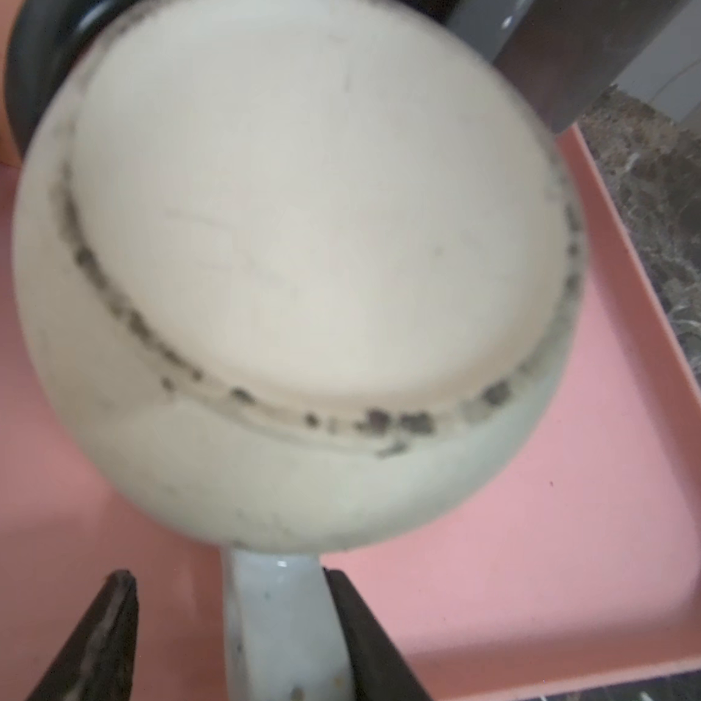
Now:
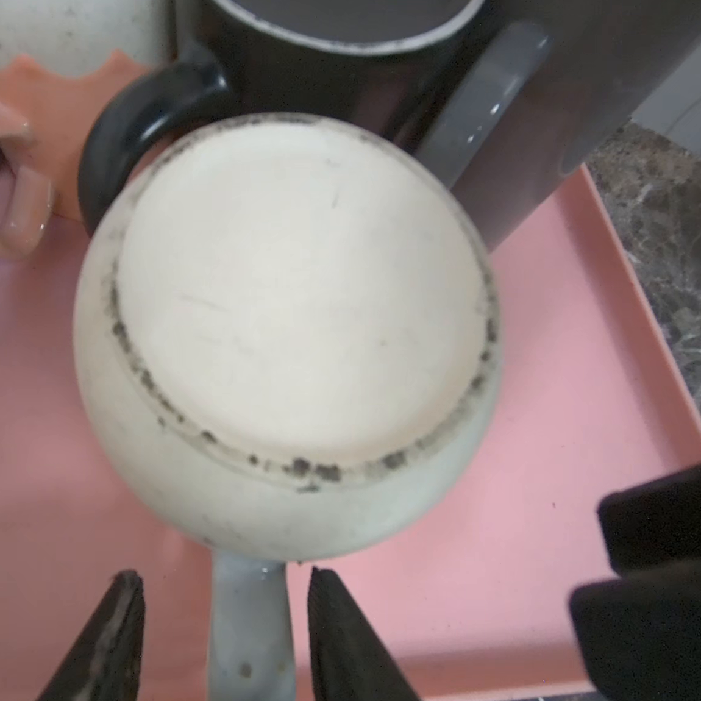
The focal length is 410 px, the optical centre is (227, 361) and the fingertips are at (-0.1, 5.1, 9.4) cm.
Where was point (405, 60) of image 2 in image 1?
out of view
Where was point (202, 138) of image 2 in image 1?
[167, 3]
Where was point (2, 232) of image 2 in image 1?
out of view
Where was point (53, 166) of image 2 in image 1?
out of view
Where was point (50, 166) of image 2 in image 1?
out of view
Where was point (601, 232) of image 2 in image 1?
[595, 194]
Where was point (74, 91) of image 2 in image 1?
out of view
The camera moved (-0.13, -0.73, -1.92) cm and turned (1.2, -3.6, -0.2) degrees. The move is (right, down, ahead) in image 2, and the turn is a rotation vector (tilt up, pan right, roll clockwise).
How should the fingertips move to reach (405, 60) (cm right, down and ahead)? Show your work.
Match in image 1: out of view, so can't triangulate
Depth ~ 9.2 cm
Right of the camera ~ 4.0 cm
Down from the camera ~ -6.3 cm
From the fingertips = (right, down, depth) - fingertips = (4.0, -6.3, 9.2) - (-0.1, 5.1, 9.4) = (4.1, -11.4, -0.2) cm
Between the fingers? no
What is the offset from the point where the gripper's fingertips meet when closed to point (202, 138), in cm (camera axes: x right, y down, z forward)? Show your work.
Match in image 1: (167, 3)
Lens distortion: small
Corrected for the turn = (167, 3) rotated by (-1.2, 3.6, 0.2) degrees = (195, 20)
Parallax in y = 20 - 138 = -118 px
Pixels from centre = 20 - 361 = -341 px
Depth = (focal length * move down - pixels from centre * move ahead) / parallax = (410 * (-0.73) - (-341) * (-1.92)) / (-118) = (-299.3 - 654.72) / (-118) = -954.02 / (-118) = 8.1 cm
Right of the camera ~ -0.5 cm
Down from the camera ~ -4.1 cm
From the fingertips = (right, down, depth) - fingertips = (-0.5, -4.1, 8.1) - (-0.1, 5.1, 9.4) = (-0.4, -9.2, -1.3) cm
Between the fingers? no
